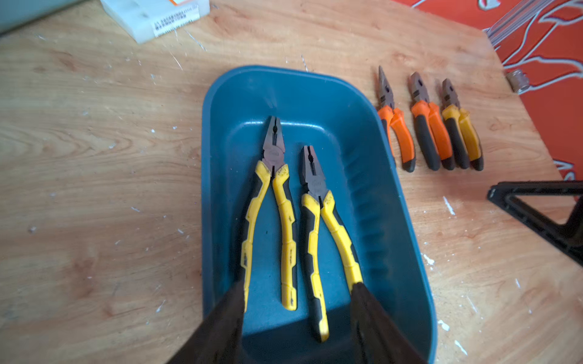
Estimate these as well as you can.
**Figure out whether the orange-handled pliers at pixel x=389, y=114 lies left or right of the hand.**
The orange-handled pliers at pixel x=389, y=114? right.

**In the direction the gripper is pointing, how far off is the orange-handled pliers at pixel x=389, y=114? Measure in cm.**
About 22.8 centimeters along the axis.

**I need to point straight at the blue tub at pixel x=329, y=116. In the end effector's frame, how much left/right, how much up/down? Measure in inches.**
In gripper coordinates, pointing the fingers straight at the blue tub at pixel x=329, y=116 calls for a shift of 1.6 inches to the right and 1.5 inches up.

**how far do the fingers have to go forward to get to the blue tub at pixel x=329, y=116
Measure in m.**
Still 0.183 meters.

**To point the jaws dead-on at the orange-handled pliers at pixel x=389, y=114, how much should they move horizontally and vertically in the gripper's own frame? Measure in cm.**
The gripper should go 13.3 centimeters to the right and 3.2 centimeters up.

